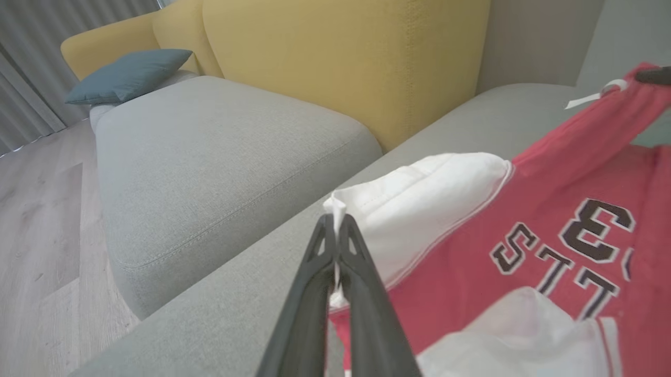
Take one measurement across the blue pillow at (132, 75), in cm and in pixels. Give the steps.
Physical size ~ 65.5 cm
Opposite edges: (66, 103), (191, 51)
Apparent size = sqrt((191 - 66)**2 + (103 - 51)**2) = 135 px
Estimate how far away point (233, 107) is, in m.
0.709
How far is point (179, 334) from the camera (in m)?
0.238
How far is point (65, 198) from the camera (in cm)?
127.6
